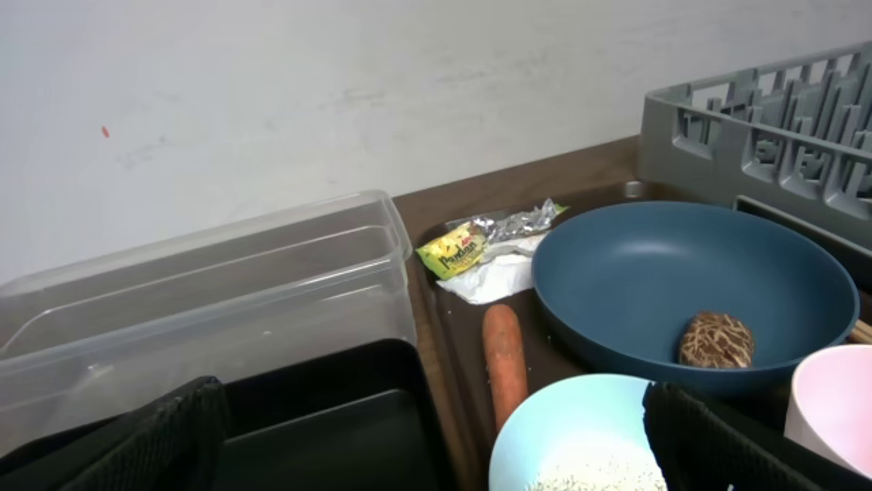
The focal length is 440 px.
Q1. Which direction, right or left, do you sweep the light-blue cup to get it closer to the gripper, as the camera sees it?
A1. left

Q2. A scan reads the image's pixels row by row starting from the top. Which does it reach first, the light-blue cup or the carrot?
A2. the carrot

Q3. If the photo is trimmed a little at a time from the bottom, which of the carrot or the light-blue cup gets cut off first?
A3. the light-blue cup

